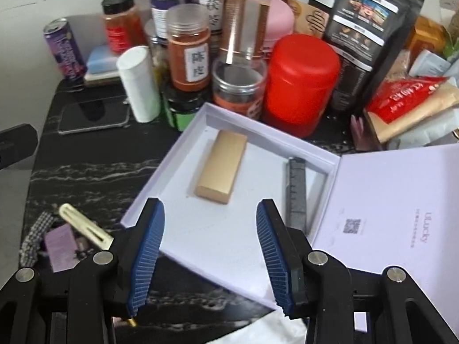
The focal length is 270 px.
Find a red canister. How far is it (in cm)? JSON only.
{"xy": [300, 84], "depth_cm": 34.2}
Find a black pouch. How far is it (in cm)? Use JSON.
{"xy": [351, 26], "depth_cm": 34.4}
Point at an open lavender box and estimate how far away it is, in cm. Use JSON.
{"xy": [172, 230], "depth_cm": 35.8}
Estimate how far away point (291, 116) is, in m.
0.394
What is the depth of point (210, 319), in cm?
28.9
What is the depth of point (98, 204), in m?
0.383
